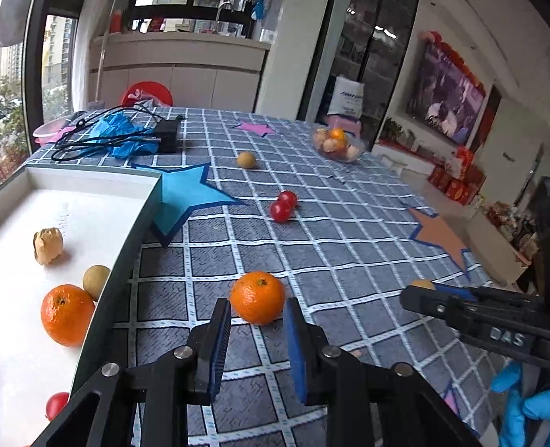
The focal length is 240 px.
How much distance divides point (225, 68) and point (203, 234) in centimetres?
149.7

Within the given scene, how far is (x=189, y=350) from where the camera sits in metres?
0.068

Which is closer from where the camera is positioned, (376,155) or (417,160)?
(376,155)

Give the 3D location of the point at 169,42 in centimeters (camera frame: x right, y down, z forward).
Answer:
(-59.1, -110.3, 106.2)

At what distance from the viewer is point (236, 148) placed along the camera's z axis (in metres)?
0.401

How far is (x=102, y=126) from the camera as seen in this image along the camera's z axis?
1.052 feet

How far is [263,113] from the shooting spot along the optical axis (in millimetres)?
1493

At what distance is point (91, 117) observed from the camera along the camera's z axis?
411 millimetres

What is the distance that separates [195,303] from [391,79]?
8.384ft

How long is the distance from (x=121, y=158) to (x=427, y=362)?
1.417 ft

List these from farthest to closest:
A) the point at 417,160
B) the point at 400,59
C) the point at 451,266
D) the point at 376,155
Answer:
1. the point at 417,160
2. the point at 376,155
3. the point at 400,59
4. the point at 451,266

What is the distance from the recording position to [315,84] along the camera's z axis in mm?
1443

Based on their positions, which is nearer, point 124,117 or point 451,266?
point 451,266

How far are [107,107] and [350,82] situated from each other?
1.642m

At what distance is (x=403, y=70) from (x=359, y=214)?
2738 mm

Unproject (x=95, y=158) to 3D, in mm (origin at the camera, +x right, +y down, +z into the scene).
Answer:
(-264, -104, 283)

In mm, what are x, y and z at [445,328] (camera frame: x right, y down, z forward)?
(185, 105, 197)

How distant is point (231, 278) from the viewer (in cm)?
18.7

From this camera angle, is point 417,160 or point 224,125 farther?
point 417,160

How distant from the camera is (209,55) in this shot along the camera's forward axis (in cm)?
121.3

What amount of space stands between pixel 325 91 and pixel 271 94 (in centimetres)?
43.6

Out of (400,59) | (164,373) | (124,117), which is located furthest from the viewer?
(400,59)

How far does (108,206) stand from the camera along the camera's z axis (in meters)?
0.208
